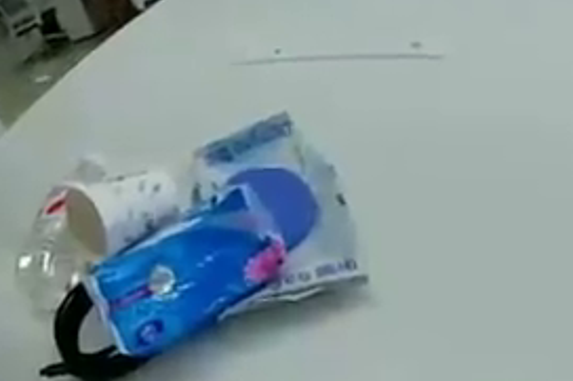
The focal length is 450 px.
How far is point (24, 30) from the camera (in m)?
3.86
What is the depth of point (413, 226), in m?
0.33
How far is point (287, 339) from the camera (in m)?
0.29
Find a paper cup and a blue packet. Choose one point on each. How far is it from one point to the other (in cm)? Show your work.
Paper cup: at (110, 213), depth ≈ 31.9 cm
Blue packet: at (163, 289), depth ≈ 29.0 cm
Difference in the image plane ≈ 7.3 cm
Depth difference = 31.9 − 29.0 = 2.9 cm
Distance = √(difference in the image plane² + depth difference²) = √(7.3² + 2.9²) = 7.9 cm
